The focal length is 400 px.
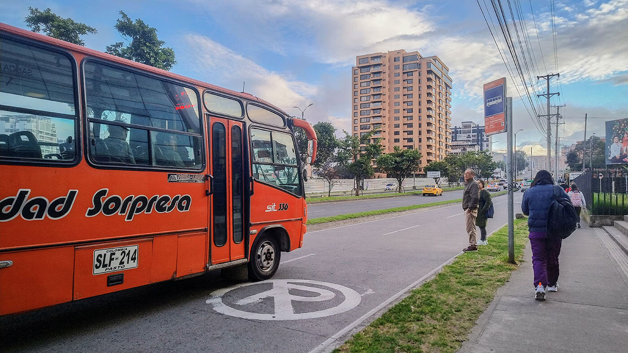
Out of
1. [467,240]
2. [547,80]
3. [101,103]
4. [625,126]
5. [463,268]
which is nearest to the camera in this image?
[101,103]

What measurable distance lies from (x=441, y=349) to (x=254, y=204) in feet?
12.2

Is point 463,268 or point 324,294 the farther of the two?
point 463,268

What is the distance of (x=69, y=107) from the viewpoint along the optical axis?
4312 mm

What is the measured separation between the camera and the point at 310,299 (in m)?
5.82

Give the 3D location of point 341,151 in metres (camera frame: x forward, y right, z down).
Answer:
(44.25, 3.01, -2.76)

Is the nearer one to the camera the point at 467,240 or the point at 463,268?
the point at 463,268

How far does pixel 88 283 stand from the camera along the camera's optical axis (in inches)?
170

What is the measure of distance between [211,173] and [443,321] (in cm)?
372

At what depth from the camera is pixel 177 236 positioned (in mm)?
5312

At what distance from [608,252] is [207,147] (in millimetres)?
9843

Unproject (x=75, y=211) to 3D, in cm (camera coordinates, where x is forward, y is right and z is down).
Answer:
(420, -251, 37)

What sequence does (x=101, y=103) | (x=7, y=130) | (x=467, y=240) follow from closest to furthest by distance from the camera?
(x=7, y=130)
(x=101, y=103)
(x=467, y=240)

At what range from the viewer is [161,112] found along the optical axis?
17.5 ft

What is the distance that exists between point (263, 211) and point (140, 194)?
2.35 m

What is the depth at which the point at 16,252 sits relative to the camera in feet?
12.3

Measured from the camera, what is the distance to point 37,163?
3.92 meters

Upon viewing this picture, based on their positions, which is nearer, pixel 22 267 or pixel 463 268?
pixel 22 267

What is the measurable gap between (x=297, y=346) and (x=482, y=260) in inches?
225

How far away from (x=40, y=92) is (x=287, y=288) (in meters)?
4.27

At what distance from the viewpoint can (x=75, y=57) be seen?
14.5 ft

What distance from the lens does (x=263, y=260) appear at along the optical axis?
22.9ft

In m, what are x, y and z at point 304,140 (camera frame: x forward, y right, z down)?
(41.47, -1.00, -3.75)
